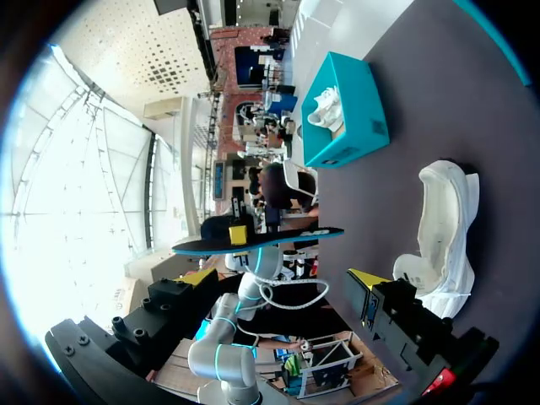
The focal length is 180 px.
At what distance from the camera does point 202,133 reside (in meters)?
6.777

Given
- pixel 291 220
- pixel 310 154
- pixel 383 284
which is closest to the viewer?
pixel 383 284

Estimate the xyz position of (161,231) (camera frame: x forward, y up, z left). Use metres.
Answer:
(6.780, -1.118, 5.589)

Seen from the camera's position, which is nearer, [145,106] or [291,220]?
[291,220]

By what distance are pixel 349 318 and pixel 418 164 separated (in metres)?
0.601

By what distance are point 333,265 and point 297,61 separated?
512.0 cm

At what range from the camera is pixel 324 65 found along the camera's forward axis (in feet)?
1.390

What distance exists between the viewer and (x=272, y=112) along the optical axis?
4520 mm

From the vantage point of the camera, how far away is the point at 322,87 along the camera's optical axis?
543 mm

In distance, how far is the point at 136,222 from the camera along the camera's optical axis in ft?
17.854

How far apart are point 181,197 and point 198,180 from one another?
108.7 centimetres

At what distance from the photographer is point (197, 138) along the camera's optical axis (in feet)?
22.391

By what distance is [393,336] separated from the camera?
4.4cm

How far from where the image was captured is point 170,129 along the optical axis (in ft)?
20.451

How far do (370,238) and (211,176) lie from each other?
769.8 centimetres

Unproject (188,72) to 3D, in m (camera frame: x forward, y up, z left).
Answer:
(4.840, 5.403, 3.776)

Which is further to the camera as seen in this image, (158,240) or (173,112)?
(158,240)

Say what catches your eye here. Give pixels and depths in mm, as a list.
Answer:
- insole (252, 241): 252 mm
